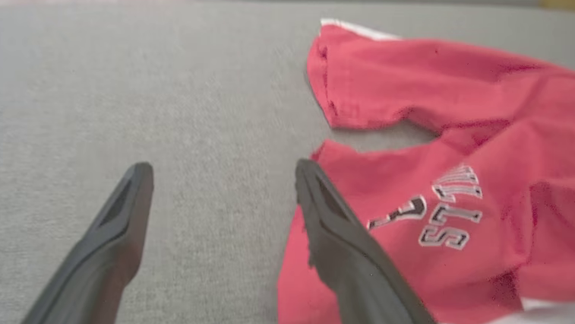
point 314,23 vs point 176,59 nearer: point 176,59
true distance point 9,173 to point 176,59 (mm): 151
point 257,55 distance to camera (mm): 311
